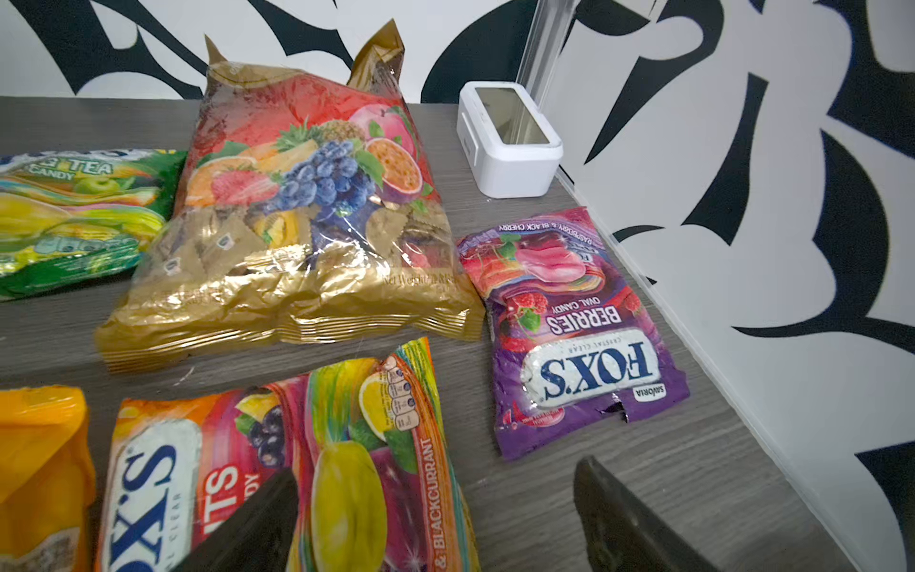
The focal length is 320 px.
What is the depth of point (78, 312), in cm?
19.0
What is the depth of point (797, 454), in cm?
23.6
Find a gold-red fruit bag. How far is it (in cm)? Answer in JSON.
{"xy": [306, 208], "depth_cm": 18.2}
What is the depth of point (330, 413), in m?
0.156
